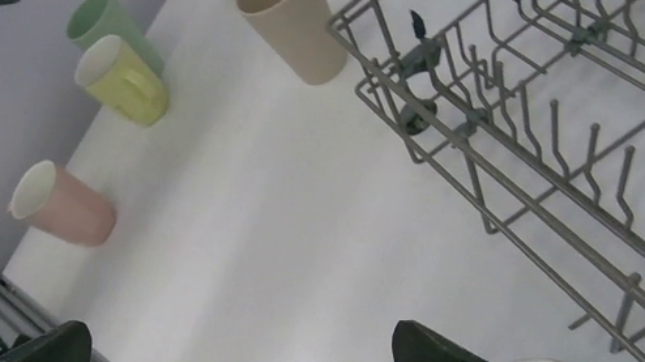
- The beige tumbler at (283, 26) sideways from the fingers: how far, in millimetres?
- 36 millimetres to the right to line up with the beige tumbler at (283, 26).
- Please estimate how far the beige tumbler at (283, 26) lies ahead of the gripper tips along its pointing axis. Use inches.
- Approximately 16.8 inches.
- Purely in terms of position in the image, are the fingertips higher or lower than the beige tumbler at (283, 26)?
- The fingertips are lower in the image.
